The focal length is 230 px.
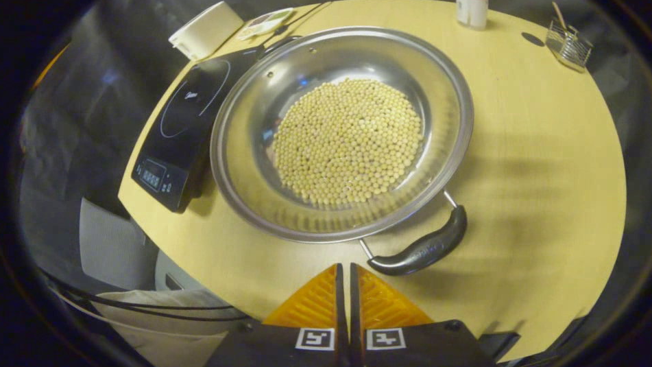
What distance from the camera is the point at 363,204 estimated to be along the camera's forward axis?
227 mm

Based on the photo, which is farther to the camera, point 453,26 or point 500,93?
point 453,26

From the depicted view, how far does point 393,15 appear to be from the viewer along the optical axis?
0.33 m

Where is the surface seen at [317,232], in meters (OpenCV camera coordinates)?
(-0.008, 0.048, 0.184)

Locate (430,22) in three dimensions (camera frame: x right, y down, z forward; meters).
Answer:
(0.200, -0.367, 0.292)

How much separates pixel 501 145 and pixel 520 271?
16.9cm

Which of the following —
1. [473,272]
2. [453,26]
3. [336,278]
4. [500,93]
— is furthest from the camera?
[453,26]

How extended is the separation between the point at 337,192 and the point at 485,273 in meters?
0.19

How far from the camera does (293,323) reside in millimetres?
78

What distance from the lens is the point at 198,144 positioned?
0.28m

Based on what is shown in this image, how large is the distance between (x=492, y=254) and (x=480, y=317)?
0.08 m

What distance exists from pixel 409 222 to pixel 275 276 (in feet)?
0.56

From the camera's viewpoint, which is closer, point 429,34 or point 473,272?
point 473,272

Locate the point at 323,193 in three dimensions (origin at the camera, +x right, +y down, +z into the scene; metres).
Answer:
(-0.003, 0.013, 0.250)

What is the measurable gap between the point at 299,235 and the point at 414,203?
0.330ft

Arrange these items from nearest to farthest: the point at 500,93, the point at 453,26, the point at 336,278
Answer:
the point at 336,278 → the point at 500,93 → the point at 453,26

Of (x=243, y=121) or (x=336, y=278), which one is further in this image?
(x=243, y=121)

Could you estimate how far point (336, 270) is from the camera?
132 millimetres

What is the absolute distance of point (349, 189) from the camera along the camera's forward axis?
24.6 centimetres

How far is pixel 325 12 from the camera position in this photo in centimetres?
41.3

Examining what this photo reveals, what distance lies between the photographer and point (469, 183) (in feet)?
0.66

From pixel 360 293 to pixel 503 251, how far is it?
17.8 cm

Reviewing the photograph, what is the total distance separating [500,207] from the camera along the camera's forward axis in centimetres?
18.1
